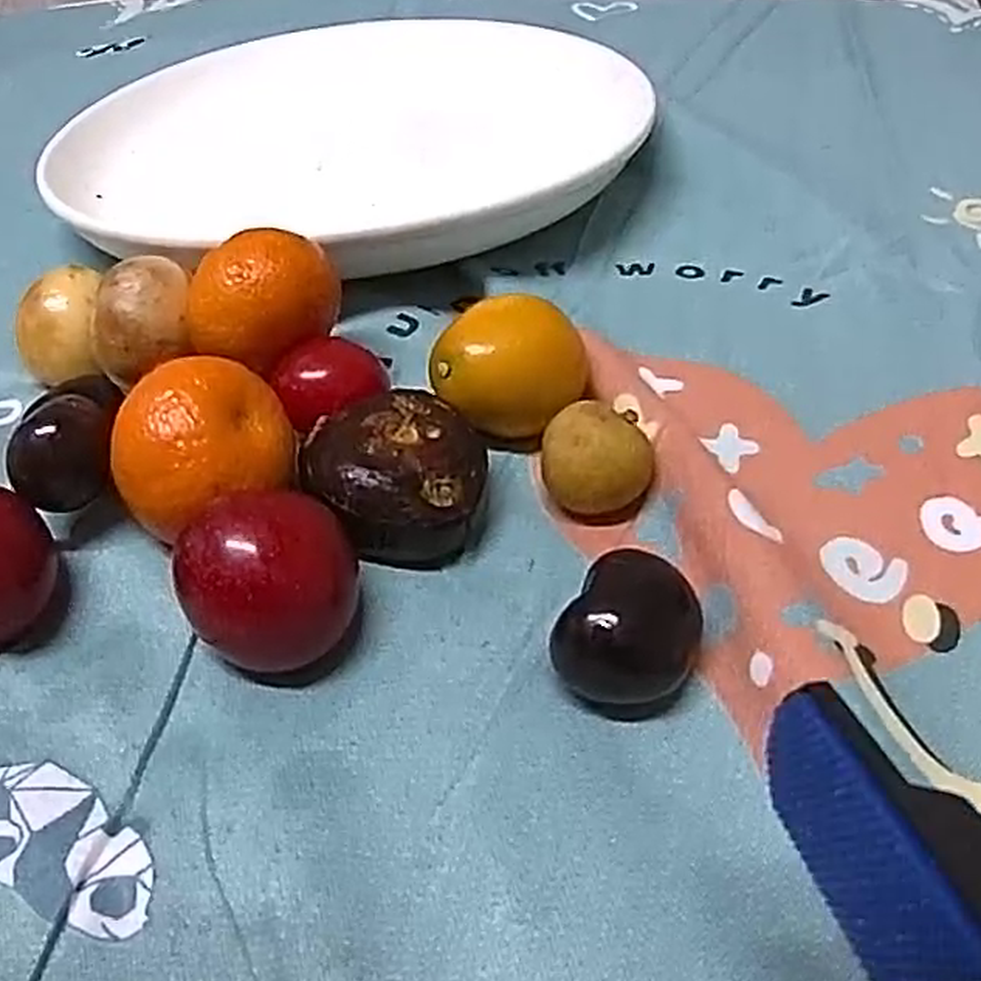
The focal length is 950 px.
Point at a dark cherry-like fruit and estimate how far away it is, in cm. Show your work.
Pixel: (626, 640)
Edge pixels: (588, 702), (675, 567)
Size in the image = √((675 - 588)² + (702 - 567)²) = 161 px
Physical size ≈ 3.2 cm
Depth = focal length × physical size / size in the image = 950 × 3.2 / 161 = 18.9 cm
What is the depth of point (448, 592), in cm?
21.3
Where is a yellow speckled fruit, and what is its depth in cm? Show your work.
Pixel: (515, 360)
Edge pixels: (463, 412), (563, 313)
Size in the image = √((563 - 463)² + (412 - 313)²) = 141 px
Physical size ≈ 3.7 cm
Depth = focal length × physical size / size in the image = 950 × 3.7 / 141 = 24.9 cm
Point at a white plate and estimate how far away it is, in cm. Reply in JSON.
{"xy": [403, 143], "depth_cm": 40.8}
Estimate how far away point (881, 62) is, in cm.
42.5
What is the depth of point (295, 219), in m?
0.361
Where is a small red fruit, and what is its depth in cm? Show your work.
Pixel: (265, 563)
Edge pixels: (253, 493), (279, 672)
Size in the image = √((279 - 253)² + (672 - 493)²) = 181 px
Physical size ≈ 3.8 cm
Depth = focal length × physical size / size in the image = 950 × 3.8 / 181 = 19.9 cm
